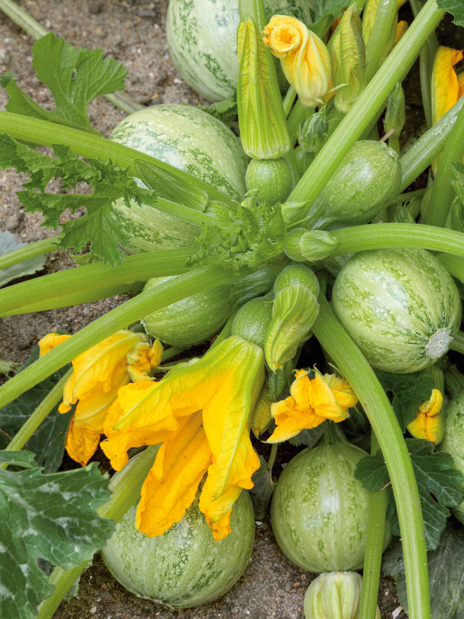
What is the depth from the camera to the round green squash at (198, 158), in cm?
105.9
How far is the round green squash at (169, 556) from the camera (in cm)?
104.3
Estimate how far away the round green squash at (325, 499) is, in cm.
105.4
